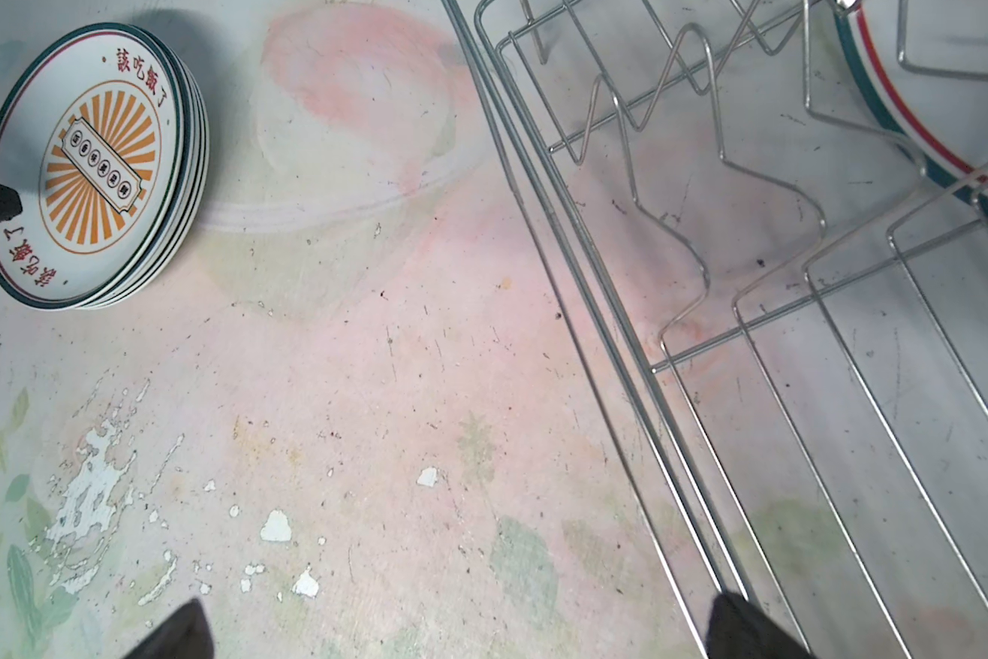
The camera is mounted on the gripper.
Would the centre of the photo get closer to the plate at <88, 142> if the plate at <88, 142> were nudged slightly rightward? Yes.
Which side of the frame should the arm head for if it wants to touch the dish rack at <874, 374>: left or right? Right.
